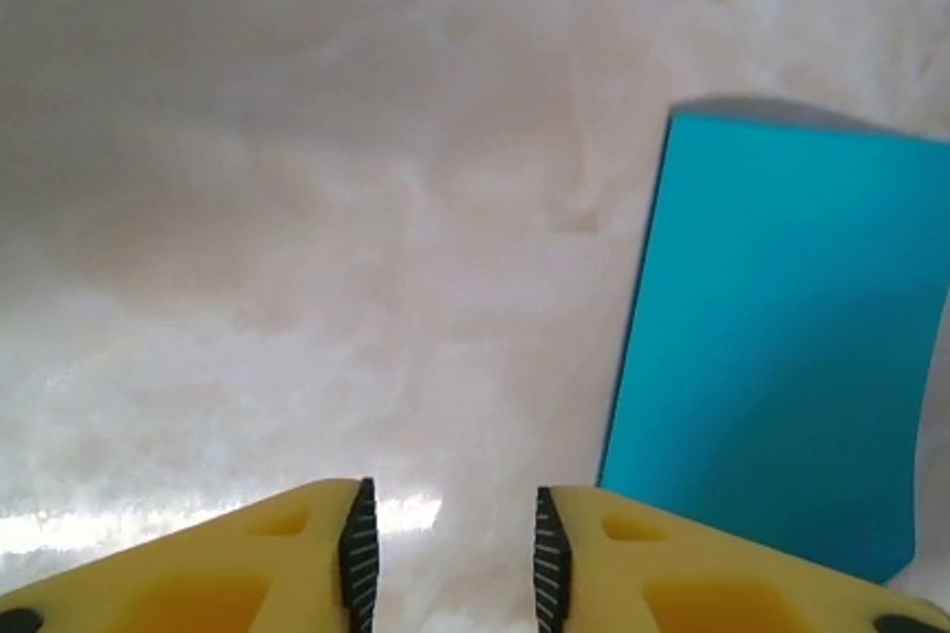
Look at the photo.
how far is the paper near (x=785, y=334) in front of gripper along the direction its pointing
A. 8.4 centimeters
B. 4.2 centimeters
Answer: A
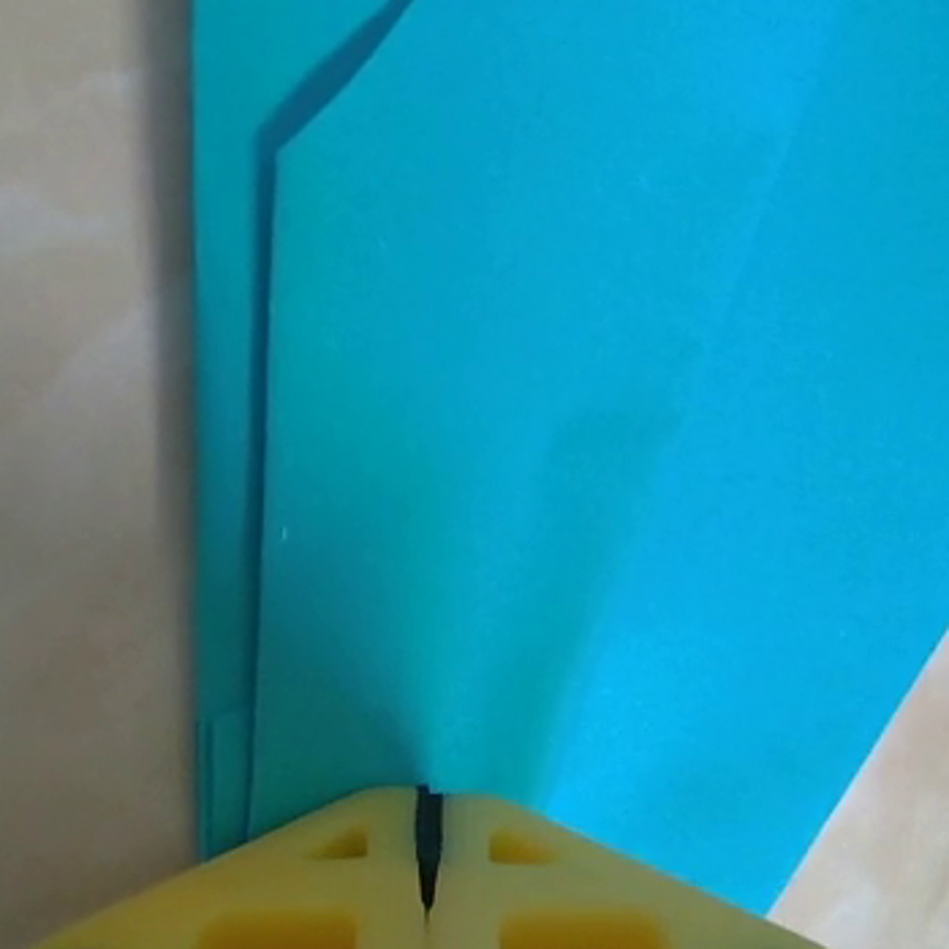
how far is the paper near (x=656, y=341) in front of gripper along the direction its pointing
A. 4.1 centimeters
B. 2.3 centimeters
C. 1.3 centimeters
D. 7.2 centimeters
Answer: B
